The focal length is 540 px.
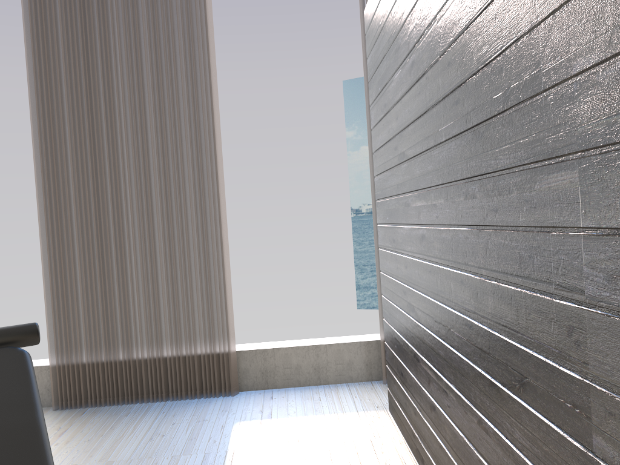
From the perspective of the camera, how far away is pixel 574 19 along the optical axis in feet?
2.87

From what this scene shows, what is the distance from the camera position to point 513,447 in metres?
1.25

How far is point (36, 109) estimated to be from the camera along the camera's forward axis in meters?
3.23

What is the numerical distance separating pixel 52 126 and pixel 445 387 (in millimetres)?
2730

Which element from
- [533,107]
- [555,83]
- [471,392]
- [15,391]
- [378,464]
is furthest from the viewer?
[378,464]

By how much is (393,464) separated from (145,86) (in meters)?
2.52

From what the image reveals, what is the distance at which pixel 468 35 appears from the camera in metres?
1.35

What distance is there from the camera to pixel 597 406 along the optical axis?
2.89 feet

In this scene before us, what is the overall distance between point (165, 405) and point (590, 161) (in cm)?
295

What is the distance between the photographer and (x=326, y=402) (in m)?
3.10

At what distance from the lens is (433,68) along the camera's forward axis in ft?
5.46

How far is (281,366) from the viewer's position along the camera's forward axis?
11.2 ft

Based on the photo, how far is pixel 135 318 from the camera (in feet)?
10.8

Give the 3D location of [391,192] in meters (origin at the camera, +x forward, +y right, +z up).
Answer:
(2.44, 0.37, 0.18)

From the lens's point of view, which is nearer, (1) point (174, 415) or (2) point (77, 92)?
(1) point (174, 415)

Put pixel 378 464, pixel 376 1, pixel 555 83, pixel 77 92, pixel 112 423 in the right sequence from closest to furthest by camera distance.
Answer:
1. pixel 555 83
2. pixel 378 464
3. pixel 376 1
4. pixel 112 423
5. pixel 77 92

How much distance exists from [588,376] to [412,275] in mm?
1235

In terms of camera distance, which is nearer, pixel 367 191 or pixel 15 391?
pixel 15 391

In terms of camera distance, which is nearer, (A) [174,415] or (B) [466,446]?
(B) [466,446]

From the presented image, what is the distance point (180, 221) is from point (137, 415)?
3.79 ft

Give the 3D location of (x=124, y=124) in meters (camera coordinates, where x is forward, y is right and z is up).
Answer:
(3.26, -1.13, 0.66)

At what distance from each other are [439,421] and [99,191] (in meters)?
2.39

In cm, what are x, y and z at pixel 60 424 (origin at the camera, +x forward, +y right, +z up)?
(303, -141, -108)
